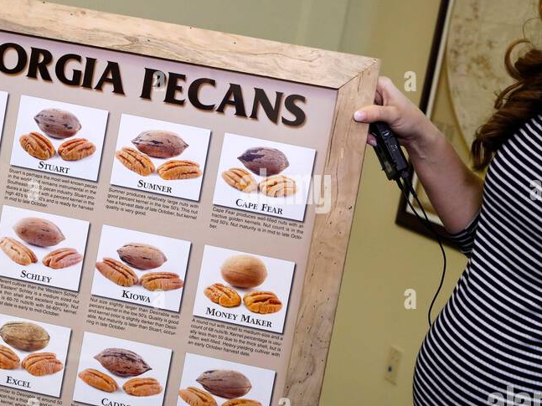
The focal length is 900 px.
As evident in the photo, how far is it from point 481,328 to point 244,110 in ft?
1.47

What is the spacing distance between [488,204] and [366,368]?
2152 millimetres

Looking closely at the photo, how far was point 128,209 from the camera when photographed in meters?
1.30

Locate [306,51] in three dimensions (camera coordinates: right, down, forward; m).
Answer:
(0.05, -0.21, 1.27)

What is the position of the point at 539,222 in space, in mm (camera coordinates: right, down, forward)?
(336, 24, 1124)

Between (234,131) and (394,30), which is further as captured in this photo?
(394,30)

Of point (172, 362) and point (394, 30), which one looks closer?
point (172, 362)

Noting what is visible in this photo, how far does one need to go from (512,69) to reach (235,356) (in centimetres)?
62

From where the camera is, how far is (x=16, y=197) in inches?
51.5

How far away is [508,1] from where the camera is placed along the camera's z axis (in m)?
2.83

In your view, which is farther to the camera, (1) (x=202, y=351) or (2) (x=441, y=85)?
(2) (x=441, y=85)

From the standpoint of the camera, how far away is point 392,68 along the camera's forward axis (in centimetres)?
338

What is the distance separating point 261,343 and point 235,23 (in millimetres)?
2078

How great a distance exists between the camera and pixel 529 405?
1.08 meters

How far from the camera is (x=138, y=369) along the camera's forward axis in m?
1.29

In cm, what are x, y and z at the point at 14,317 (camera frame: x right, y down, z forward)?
(-37, 17, 131)

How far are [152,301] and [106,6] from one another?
1.88 meters

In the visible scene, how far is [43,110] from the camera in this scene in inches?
51.6

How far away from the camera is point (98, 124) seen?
1305 millimetres

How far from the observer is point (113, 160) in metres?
1.30

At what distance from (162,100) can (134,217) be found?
173 mm
